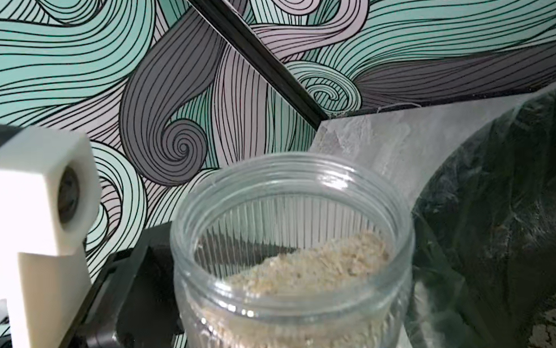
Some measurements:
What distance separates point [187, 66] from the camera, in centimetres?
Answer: 70.4 cm
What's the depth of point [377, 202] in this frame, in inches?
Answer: 5.1 in
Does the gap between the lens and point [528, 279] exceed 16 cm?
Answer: Yes
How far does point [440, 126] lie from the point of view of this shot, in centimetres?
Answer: 61.4 cm
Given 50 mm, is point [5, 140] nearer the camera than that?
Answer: No
